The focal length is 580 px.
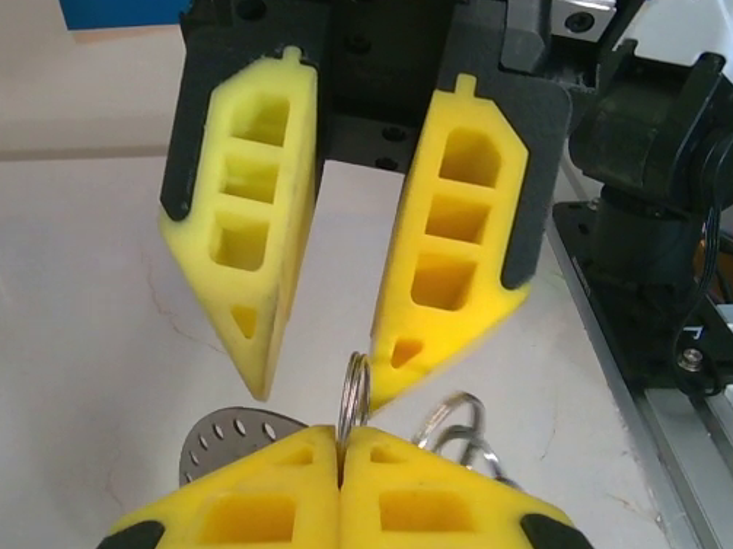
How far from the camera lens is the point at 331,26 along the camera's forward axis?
0.12m

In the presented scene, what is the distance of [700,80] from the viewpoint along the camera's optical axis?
0.963 ft

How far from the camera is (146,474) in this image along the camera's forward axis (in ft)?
0.96

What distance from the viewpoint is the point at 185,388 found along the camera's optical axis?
339mm

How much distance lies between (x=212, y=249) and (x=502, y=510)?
65 mm

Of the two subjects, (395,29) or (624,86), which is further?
(624,86)

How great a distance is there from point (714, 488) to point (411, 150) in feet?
0.78

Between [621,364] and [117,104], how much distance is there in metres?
0.61

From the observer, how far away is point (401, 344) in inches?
4.21

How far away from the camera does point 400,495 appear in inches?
2.90

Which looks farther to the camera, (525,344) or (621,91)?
(525,344)

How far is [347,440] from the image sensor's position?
0.09 m

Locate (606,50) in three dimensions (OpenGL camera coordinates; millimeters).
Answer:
(54, 51, -130)

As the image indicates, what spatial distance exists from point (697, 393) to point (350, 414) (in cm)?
29.5

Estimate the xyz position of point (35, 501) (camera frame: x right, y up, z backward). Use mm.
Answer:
(-165, -113, -280)

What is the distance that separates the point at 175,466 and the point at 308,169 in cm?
23.4

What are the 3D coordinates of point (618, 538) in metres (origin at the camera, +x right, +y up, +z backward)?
(0.110, -0.115, -0.261)

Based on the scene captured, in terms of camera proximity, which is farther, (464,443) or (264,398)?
(464,443)

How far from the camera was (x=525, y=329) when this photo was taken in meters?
0.37

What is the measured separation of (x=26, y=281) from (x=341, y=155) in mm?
382

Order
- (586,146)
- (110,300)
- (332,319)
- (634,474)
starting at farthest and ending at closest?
(110,300), (332,319), (586,146), (634,474)

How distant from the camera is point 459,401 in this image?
0.32 metres

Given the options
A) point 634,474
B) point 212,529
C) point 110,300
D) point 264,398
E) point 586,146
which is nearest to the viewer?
point 212,529
